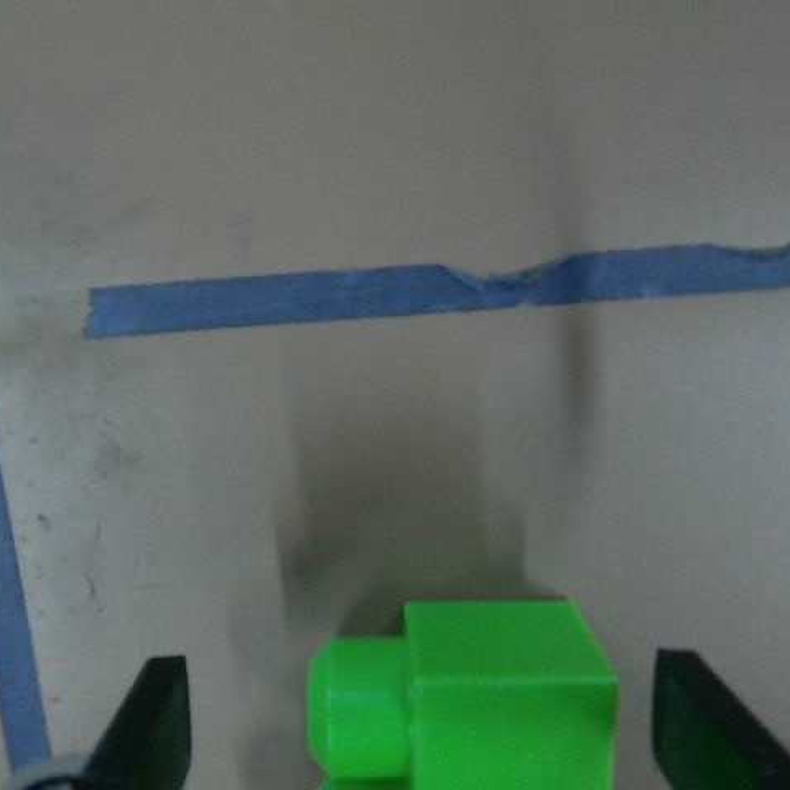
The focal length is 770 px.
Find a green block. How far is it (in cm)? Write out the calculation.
Pixel: (494, 695)
Edge pixels: (310, 695), (616, 695)
Size in pixels = 616 - 310 = 306 px
Physical size: about 5.7 cm
Depth = focal length * physical size / size in pixels = 770 * 5.7 / 306 = 14.3 cm
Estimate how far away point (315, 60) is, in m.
0.146
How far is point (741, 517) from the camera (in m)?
0.165
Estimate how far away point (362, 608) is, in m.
0.171
